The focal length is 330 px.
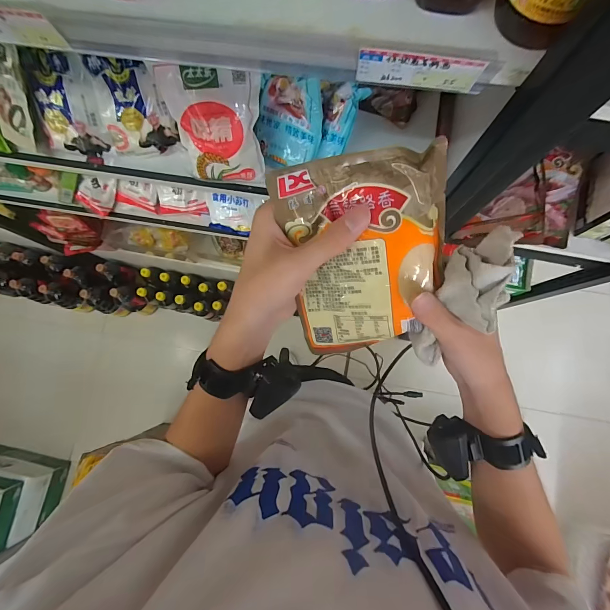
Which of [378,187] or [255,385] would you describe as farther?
[255,385]

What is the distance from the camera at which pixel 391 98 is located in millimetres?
583

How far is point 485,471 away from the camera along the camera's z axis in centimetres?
34.4

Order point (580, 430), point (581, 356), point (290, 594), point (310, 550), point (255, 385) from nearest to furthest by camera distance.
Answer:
point (290, 594) → point (310, 550) → point (255, 385) → point (580, 430) → point (581, 356)

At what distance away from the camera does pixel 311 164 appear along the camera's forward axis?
0.242 metres

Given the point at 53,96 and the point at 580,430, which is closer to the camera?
the point at 53,96

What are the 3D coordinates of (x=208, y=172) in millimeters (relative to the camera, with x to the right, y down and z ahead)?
(-160, -220, 552)

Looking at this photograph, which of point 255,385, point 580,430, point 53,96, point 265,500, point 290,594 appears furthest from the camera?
point 580,430

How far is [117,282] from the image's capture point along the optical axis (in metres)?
1.438

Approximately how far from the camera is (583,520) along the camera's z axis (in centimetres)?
130.3

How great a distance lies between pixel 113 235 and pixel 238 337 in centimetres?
103.3

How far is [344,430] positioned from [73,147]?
65.1 centimetres

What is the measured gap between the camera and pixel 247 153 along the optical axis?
524mm

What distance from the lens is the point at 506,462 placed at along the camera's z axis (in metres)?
0.323

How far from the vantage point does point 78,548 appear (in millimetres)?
208

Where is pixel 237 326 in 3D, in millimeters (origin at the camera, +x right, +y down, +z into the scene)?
(-57, 18, 276)

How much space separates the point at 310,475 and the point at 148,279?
128.5 cm

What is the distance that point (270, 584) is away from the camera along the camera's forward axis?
20.3cm

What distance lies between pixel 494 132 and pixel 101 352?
1.664m

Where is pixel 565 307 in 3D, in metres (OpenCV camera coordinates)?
(1.318, 0.015, 1.675)

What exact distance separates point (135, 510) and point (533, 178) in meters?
0.645

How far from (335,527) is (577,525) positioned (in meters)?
1.641

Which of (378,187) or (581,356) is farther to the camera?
(581,356)
